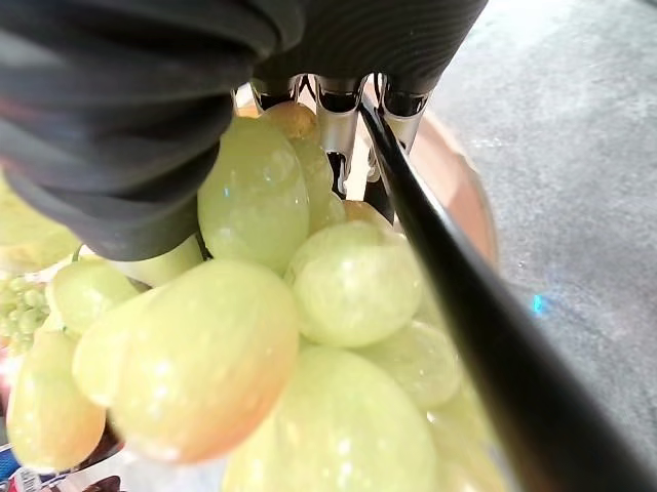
Quick one: depth of the surface at (x=263, y=211)? Use m. A rough figure will do.
Answer: 0.07 m or so.
From this vantage point, how far off is the surface at (x=320, y=63)? Use m. A rough figure will do.
Answer: 0.07 m, roughly.
Please tell me the depth of the surface at (x=282, y=308) as seen from the camera. Use m. A rough figure will do.
Answer: It's roughly 0.07 m from the lens.
I'd like to know the distance between the surface at (x=290, y=79) and the surface at (x=320, y=63). Use m. A rough figure will do.
Answer: Around 0.01 m.
Quick sanity check: the surface at (x=406, y=18) more than 0.1 m out from the camera? Yes or no?
Answer: No.
What's the depth of the surface at (x=290, y=79) in this frame? Use m. A rough figure will do.
Answer: 0.08 m from the camera.
Find the depth of the surface at (x=257, y=178). Use m. A rough figure will do.
Answer: I'd estimate 0.07 m.
